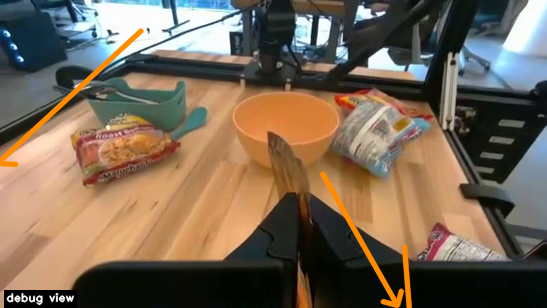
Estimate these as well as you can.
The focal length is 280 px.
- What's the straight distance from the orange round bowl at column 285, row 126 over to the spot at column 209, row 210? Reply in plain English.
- Around 7.4 in, point to point.
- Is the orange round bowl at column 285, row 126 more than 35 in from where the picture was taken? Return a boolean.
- false
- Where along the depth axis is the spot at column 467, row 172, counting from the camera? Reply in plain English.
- That's 16.4 in.
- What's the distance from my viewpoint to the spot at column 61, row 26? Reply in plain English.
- 151.9 in or so.
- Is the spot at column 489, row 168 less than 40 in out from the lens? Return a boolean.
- true
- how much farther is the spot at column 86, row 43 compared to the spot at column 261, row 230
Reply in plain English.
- Approximately 145.7 in.
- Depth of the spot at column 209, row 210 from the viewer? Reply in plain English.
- It's about 13.6 in away.
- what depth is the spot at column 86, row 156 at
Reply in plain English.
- Depth: 14.1 in.
